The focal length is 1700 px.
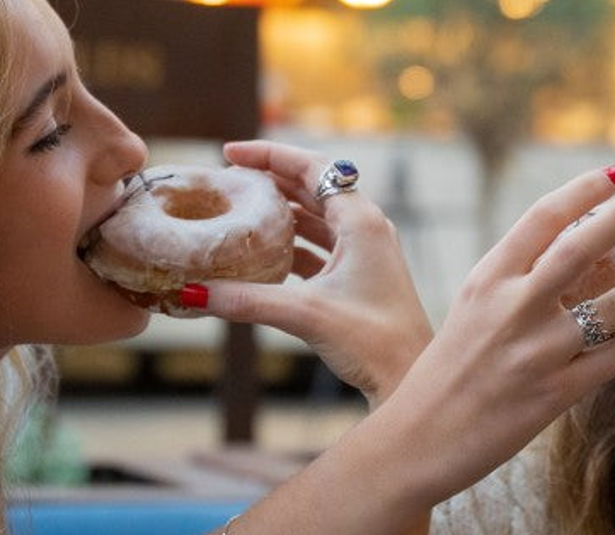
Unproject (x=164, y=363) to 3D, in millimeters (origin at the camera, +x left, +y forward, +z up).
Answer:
(767, 9171, -517)

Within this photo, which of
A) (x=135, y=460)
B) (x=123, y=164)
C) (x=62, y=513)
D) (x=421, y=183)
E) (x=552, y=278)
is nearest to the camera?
(x=552, y=278)

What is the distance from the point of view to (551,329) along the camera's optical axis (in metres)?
1.29

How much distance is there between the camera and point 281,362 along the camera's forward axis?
30.2ft

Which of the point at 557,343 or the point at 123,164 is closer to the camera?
the point at 557,343

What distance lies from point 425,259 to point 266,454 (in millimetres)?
5844

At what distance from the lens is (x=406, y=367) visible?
1.40 m

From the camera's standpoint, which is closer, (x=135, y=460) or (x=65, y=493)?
(x=65, y=493)

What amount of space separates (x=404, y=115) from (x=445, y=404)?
24.5 feet

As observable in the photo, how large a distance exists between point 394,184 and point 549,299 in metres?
7.36

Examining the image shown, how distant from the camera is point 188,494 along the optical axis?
2.40 m

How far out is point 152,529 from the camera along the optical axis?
7.25 feet

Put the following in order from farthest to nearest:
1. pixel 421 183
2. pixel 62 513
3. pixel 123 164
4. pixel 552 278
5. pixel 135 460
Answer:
1. pixel 421 183
2. pixel 135 460
3. pixel 62 513
4. pixel 123 164
5. pixel 552 278

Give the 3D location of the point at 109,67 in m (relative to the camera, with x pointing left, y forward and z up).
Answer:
(0.37, 3.21, 0.38)

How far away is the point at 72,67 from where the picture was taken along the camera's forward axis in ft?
4.89

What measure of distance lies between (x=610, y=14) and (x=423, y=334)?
766cm

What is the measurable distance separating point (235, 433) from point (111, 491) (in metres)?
0.99

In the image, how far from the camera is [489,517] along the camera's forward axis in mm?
1726

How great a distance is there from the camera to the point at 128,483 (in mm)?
3045

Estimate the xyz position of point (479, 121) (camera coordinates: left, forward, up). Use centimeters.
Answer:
(-83, 823, 70)

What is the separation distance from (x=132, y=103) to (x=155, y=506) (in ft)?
3.83

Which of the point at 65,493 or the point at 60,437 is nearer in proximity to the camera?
the point at 65,493

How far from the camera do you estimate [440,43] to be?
8211 mm
